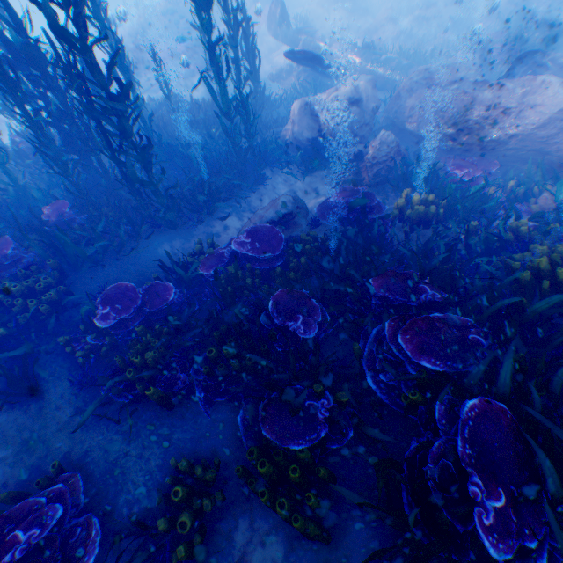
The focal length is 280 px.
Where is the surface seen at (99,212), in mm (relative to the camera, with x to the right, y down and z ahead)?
(-5099, -1939, 7902)

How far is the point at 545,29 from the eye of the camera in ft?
45.1

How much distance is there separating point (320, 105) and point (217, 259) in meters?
6.82

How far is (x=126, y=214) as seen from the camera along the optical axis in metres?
7.53

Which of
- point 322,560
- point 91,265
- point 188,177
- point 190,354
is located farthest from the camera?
point 188,177

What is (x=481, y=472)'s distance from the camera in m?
2.30

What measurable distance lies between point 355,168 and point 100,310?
8.08 meters

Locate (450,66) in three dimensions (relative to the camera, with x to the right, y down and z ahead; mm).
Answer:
(5762, -7318, 9578)

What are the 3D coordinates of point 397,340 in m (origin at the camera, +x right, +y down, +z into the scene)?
(1.51, 0.77, 3.67)

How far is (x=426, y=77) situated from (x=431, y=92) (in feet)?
2.78

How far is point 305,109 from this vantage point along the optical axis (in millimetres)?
10023

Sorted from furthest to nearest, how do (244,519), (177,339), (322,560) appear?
(177,339), (244,519), (322,560)

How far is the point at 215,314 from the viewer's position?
590 cm

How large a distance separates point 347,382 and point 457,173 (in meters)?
6.41

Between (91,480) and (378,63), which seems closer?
(91,480)

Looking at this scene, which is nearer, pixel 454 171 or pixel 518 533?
pixel 518 533

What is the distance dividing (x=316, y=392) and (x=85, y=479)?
12.0ft

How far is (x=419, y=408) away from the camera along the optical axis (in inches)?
129

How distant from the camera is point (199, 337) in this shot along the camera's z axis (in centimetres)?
559

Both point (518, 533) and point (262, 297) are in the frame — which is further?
point (262, 297)

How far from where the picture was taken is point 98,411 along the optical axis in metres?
4.85

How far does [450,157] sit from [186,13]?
28.5 meters

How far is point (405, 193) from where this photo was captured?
7.11m
